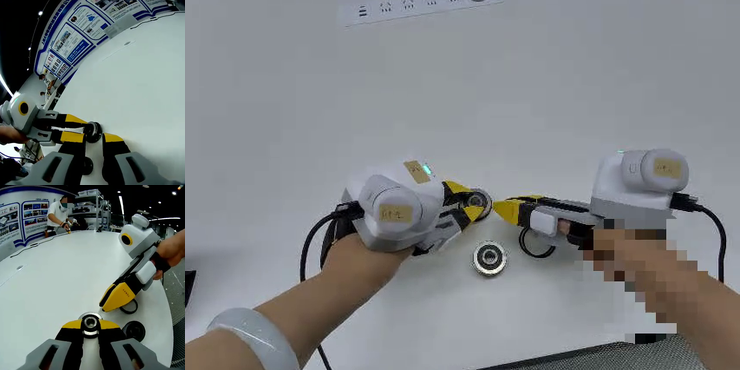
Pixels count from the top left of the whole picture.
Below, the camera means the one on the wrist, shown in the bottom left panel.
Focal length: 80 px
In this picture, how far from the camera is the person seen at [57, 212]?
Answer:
~102.8 cm
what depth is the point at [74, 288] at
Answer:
~20.5 cm
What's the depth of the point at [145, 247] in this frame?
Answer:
~13.1 cm
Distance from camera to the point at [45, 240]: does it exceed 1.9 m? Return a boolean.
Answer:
false
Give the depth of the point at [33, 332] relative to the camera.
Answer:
~10.5 cm
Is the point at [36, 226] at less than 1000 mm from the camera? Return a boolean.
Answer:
false
